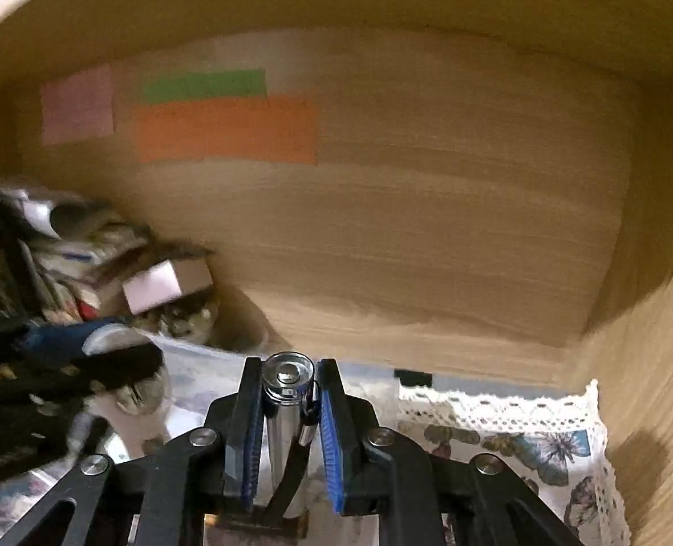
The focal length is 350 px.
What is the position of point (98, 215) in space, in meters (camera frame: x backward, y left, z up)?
(-0.343, 0.277, 0.071)

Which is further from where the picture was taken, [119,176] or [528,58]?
[119,176]

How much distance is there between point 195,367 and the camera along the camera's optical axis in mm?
314

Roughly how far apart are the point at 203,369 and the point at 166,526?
293 mm

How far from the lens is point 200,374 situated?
12.61 inches

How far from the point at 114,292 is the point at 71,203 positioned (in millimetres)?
110

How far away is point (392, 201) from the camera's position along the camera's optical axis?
1.035 feet

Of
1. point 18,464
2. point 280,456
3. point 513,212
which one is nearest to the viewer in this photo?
point 18,464

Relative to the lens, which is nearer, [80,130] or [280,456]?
[280,456]

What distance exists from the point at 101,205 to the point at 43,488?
1.071ft

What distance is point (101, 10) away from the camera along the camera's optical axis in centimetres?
22.0

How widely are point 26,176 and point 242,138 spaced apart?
388 millimetres

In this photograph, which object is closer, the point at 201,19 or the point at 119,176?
the point at 201,19

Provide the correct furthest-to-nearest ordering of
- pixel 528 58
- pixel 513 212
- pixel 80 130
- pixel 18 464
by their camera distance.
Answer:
pixel 80 130 → pixel 513 212 → pixel 528 58 → pixel 18 464

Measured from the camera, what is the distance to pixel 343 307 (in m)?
0.372

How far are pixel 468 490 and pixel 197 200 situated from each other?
0.357 m

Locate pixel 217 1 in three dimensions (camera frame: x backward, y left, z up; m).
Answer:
(-0.226, 0.092, 0.238)

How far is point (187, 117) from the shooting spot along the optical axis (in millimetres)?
306

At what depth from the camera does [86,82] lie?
0.964 ft

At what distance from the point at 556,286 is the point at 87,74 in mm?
573

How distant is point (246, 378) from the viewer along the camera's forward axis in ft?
0.350

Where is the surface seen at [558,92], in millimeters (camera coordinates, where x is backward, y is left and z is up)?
(-235, -201, 157)

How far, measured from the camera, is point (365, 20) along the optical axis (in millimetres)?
238
